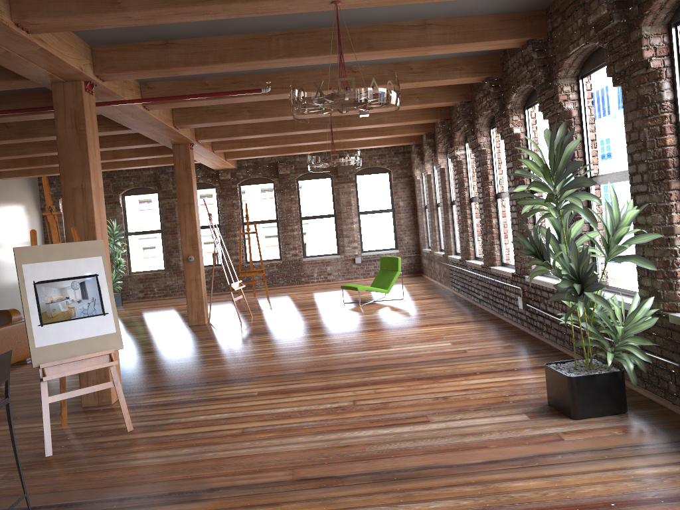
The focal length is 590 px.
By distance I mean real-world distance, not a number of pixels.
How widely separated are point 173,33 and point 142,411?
3.44 meters

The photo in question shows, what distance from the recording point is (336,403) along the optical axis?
500 centimetres

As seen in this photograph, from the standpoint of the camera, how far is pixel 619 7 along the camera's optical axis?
4.20m

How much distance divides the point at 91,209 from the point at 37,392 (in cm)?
228

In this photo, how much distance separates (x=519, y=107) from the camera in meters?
7.01

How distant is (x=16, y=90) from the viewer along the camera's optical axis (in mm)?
6837

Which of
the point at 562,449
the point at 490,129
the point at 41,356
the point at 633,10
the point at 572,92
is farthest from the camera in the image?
the point at 490,129

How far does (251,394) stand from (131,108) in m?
3.66

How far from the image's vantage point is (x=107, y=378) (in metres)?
5.57

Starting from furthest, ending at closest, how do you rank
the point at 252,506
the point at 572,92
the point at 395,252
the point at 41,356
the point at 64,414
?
the point at 395,252 → the point at 572,92 → the point at 64,414 → the point at 41,356 → the point at 252,506

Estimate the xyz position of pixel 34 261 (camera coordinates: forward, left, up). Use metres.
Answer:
(4.67, 2.42, -0.27)

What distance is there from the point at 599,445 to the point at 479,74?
185 inches

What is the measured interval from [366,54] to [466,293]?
18.6 feet

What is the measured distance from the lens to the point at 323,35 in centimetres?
560

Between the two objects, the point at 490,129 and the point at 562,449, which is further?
the point at 490,129

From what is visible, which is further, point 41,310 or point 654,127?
point 41,310

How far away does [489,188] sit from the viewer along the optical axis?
27.8ft

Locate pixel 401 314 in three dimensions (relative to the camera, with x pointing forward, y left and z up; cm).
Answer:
(923, -96, -136)

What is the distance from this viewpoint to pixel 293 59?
18.5 feet

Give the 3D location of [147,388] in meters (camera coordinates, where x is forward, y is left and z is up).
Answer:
(6.08, 1.99, -1.66)

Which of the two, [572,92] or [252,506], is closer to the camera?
[252,506]

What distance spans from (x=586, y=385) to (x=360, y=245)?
10.9m

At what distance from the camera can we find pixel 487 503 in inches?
121
